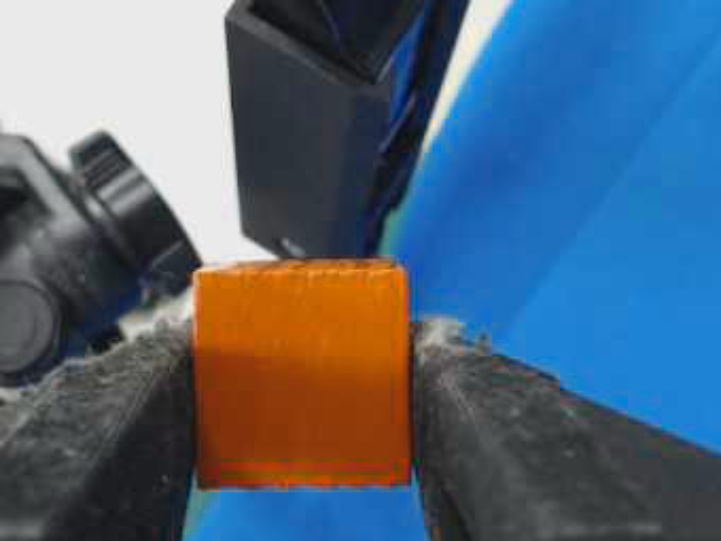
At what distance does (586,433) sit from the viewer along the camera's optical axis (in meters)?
0.11

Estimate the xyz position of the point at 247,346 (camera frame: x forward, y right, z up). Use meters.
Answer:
(0.157, -0.013, -0.009)

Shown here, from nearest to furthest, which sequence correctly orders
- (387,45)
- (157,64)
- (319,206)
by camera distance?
1. (387,45)
2. (319,206)
3. (157,64)

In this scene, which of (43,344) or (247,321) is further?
(43,344)

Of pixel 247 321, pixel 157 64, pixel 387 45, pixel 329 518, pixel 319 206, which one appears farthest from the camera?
pixel 157 64

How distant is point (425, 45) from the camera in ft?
0.84

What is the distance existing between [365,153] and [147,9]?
1.16 meters

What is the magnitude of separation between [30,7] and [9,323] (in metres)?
1.13

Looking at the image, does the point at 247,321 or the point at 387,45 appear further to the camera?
the point at 387,45

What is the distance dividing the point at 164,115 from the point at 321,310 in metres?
1.22

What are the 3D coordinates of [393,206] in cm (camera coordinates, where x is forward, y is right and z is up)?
(33.1, 0.8, 1.5)

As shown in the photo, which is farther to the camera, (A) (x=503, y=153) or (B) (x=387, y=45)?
(A) (x=503, y=153)

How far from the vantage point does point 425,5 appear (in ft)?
0.76

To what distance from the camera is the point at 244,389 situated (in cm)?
15.7

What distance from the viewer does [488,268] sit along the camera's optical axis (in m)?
0.46

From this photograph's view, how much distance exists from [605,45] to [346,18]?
0.28 meters

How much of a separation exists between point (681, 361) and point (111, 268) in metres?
0.21

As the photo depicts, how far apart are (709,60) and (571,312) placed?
0.10m

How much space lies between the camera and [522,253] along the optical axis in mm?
462

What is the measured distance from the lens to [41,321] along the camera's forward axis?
1.019ft

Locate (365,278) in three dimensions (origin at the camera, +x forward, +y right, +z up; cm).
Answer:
(15.7, 0.1, -0.1)

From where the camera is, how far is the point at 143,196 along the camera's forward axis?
0.32m

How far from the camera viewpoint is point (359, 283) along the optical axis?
0.16 meters
